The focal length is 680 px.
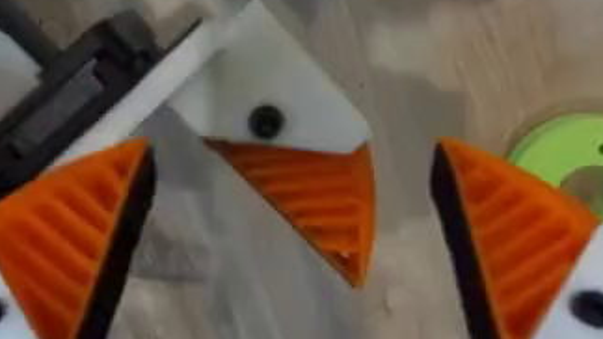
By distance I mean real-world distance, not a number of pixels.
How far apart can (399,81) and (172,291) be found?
183 mm

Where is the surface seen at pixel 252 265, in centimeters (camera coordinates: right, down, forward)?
(-3.0, 5.7, 40.8)

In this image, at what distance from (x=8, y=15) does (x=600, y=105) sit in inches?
12.56

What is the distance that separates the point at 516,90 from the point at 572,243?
0.887 feet

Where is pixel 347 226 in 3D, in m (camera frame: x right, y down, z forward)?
(0.015, 0.018, 0.224)

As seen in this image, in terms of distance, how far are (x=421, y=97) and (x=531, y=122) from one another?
0.211ft

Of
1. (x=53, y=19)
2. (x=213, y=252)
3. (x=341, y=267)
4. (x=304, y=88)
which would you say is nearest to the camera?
(x=304, y=88)

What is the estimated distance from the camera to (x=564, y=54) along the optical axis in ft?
1.251

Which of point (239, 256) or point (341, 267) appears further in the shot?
point (239, 256)

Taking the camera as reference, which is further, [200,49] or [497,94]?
[497,94]

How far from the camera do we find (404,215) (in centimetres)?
40.4

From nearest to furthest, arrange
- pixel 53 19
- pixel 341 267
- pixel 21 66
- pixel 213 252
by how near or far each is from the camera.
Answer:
pixel 21 66
pixel 341 267
pixel 53 19
pixel 213 252

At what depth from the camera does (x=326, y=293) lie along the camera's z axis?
41.5cm

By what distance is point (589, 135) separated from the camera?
1.230ft

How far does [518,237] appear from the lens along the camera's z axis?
0.440 feet

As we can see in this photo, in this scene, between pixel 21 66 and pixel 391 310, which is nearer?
pixel 21 66

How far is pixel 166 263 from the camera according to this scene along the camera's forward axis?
0.406 m

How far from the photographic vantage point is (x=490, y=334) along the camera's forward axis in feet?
0.392

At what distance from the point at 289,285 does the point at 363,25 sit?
16.0 cm

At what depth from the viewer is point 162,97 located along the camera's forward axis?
187 mm

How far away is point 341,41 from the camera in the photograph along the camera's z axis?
374 mm

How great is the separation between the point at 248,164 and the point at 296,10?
6.99 inches

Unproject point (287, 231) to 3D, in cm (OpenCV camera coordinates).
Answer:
(-0.8, 3.7, 40.3)
